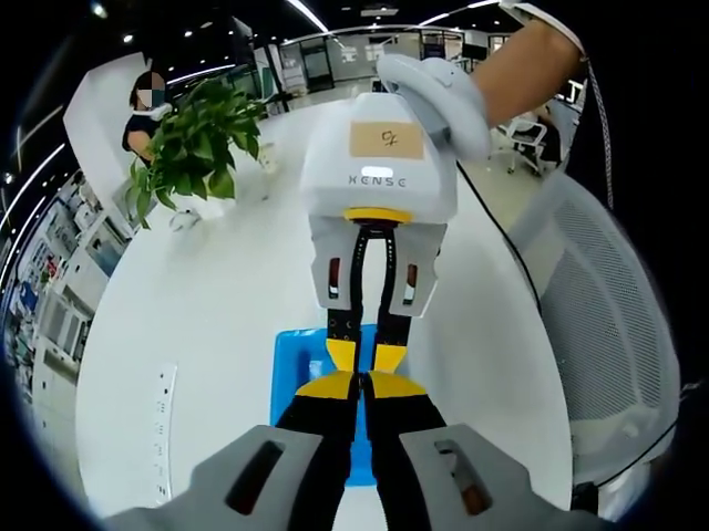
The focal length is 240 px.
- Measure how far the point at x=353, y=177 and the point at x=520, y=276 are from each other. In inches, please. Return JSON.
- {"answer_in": 13.4}
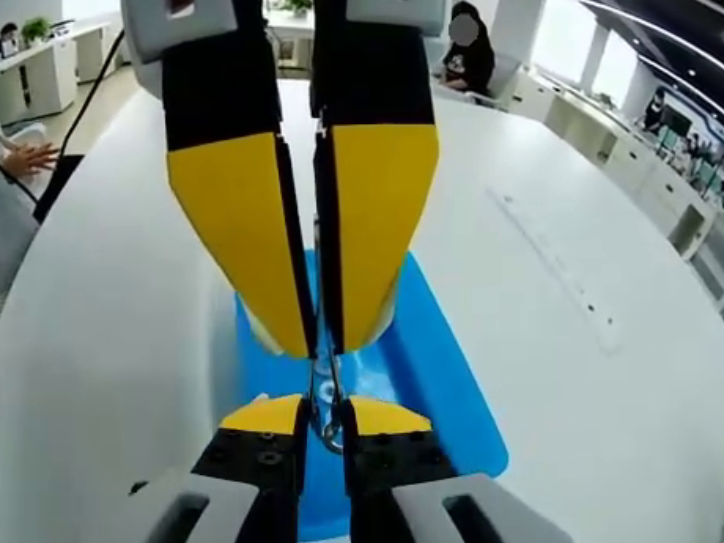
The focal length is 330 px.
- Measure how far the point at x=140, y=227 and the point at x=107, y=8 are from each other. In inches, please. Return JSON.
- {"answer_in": 178.8}
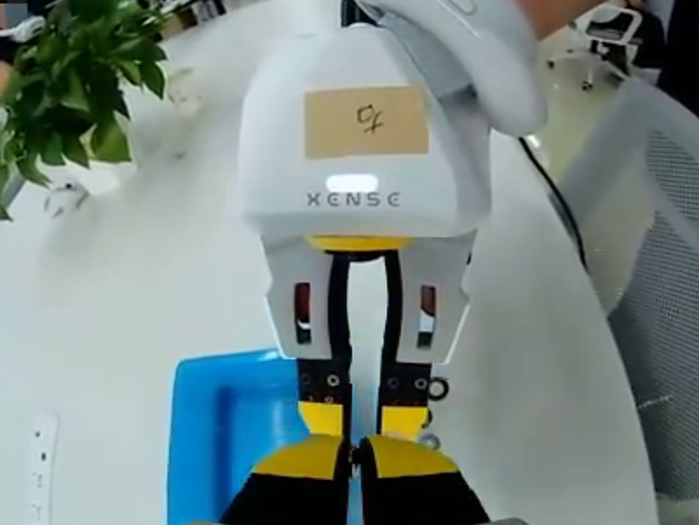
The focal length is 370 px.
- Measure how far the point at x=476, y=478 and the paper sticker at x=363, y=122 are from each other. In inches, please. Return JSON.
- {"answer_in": 9.5}
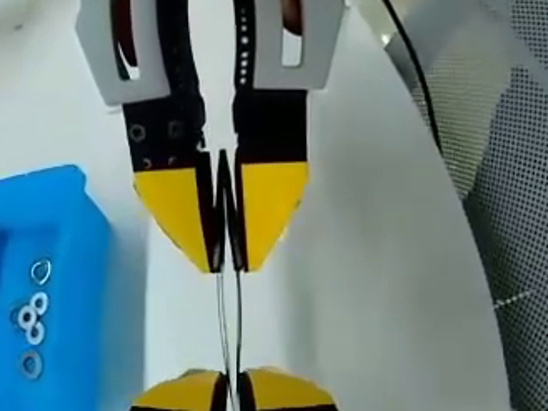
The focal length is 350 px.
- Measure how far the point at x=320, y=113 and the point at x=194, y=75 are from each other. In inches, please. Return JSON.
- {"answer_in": 6.3}
